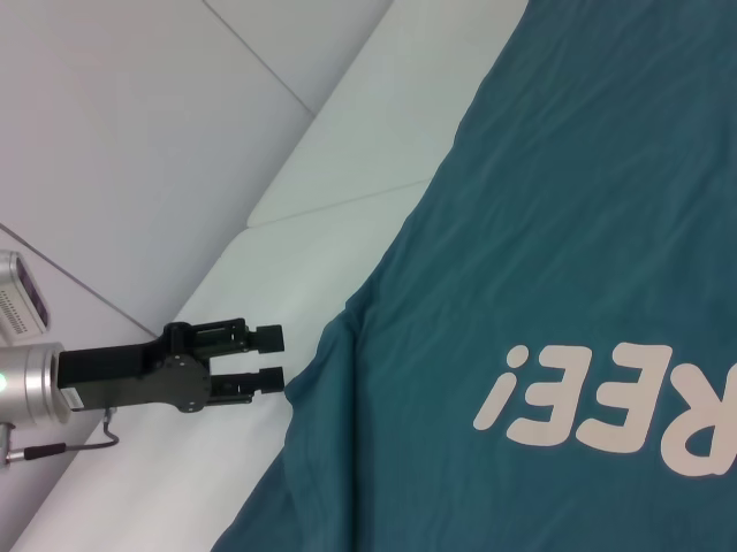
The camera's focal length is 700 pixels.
Input: Farther one, the shirt @ 554,229 or the spot at pixel 236,152?
Output: The spot at pixel 236,152.
Input: Quick one: the spot at pixel 701,342 nearer the lens than the spot at pixel 470,351? Answer yes or no.
Output: Yes.
Input: Who is nearer to the camera, the spot at pixel 617,515 or the spot at pixel 487,409?
Output: The spot at pixel 617,515.
Input: Relative to the camera, is the spot at pixel 369,184 nearer than the spot at pixel 339,505? Answer yes or no.
Output: No.
